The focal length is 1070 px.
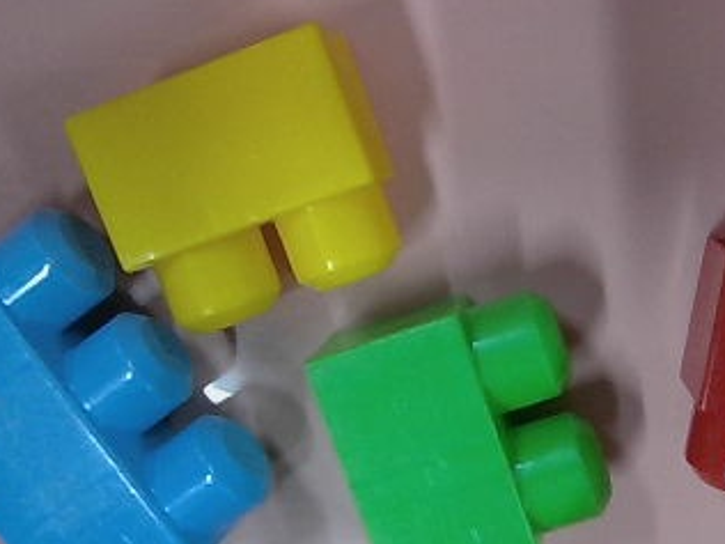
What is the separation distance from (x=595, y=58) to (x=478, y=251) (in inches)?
2.19

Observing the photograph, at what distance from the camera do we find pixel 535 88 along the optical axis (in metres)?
0.260

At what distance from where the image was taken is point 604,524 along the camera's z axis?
0.902ft

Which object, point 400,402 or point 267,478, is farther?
point 267,478

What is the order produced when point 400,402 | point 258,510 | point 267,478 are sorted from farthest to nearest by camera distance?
1. point 258,510
2. point 267,478
3. point 400,402

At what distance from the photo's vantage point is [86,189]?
28.6cm

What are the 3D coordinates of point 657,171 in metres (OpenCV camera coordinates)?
(0.072, -0.025, 0.257)

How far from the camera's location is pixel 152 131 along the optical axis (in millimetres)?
246

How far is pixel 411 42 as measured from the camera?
264 mm

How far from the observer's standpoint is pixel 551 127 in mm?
260

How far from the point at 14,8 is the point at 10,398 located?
98 millimetres

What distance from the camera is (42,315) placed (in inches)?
10.23

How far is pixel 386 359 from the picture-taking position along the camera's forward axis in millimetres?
245

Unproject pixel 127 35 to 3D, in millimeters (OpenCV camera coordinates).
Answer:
(-58, -59, 277)

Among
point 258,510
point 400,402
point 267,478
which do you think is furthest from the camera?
point 258,510

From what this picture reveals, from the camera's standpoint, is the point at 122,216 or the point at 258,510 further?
the point at 258,510

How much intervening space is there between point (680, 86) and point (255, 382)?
0.132 m

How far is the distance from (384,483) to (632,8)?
0.128 m

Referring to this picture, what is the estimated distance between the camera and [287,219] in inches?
9.67

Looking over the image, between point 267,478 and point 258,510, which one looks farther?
point 258,510

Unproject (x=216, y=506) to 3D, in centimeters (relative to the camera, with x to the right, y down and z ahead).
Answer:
(-3.5, 5.6, 26.1)

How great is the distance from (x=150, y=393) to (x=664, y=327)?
0.127 meters
